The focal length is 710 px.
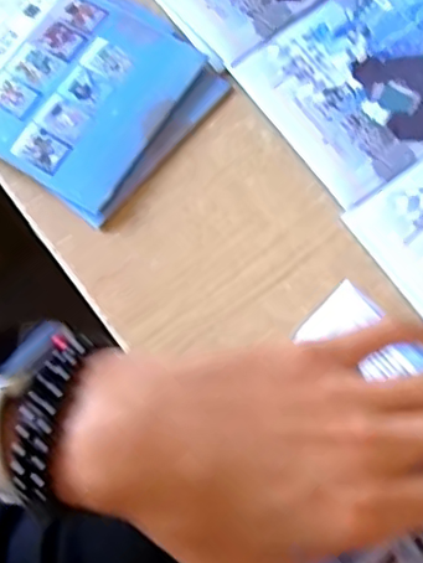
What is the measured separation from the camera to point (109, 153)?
1.220ft

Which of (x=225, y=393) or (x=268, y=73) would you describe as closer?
(x=225, y=393)

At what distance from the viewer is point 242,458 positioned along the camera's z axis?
240mm

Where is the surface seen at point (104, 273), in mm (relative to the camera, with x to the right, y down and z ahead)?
(-54, -4, 364)

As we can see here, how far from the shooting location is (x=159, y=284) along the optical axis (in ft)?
1.18

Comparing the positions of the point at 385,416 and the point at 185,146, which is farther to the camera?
the point at 185,146

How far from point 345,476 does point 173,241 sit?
165 millimetres

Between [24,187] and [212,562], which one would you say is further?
[24,187]

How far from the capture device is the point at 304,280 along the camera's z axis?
14.05 inches

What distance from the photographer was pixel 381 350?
0.29 meters

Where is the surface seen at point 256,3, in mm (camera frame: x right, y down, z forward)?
(25, -155, 392)

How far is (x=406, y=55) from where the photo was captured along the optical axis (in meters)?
0.38

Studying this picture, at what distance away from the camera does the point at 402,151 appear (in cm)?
36.4

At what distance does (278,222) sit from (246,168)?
35 mm

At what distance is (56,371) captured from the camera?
24.8cm

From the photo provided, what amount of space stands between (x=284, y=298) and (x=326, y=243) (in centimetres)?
3.6

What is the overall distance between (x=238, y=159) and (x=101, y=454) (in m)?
0.19

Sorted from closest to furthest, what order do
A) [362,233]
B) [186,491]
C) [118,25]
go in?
1. [186,491]
2. [362,233]
3. [118,25]

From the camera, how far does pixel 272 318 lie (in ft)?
1.16

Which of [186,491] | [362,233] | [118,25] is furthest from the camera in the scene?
[118,25]

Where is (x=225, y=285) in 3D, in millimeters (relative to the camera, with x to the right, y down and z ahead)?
(7, 2, 358)

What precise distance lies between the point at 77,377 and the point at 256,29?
23.5 centimetres
